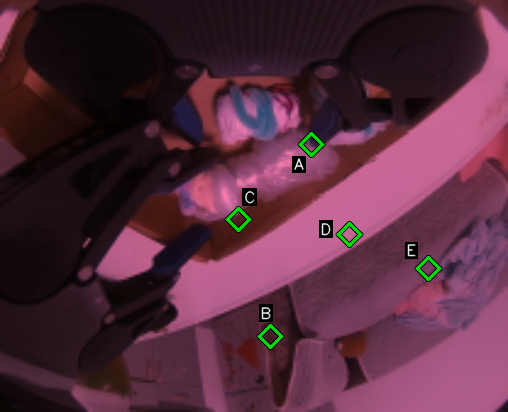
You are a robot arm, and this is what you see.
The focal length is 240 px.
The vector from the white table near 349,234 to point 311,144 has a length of 20.6 cm.
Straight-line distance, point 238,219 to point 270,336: 103.6 cm.
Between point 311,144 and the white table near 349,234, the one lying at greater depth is the white table near 349,234.
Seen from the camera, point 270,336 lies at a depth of 100.8 cm.
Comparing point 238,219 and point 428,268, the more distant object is point 428,268.
